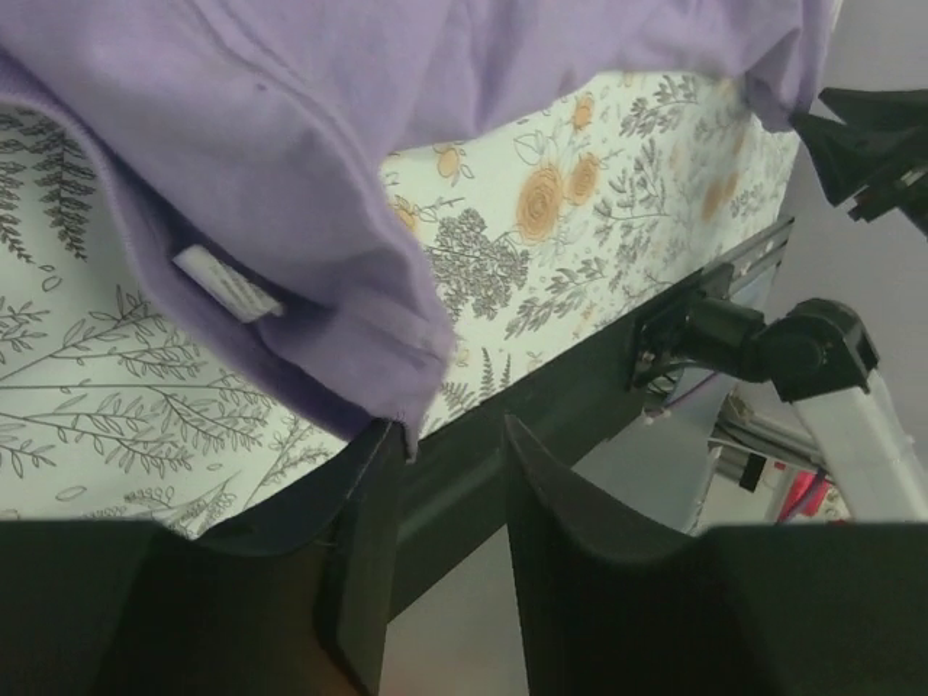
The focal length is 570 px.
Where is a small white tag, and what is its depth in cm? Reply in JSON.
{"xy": [229, 289], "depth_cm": 14.3}
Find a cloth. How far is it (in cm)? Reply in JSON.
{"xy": [237, 123], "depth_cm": 12.4}
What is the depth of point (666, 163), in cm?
40.0
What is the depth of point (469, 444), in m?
0.340
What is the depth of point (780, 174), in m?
0.614
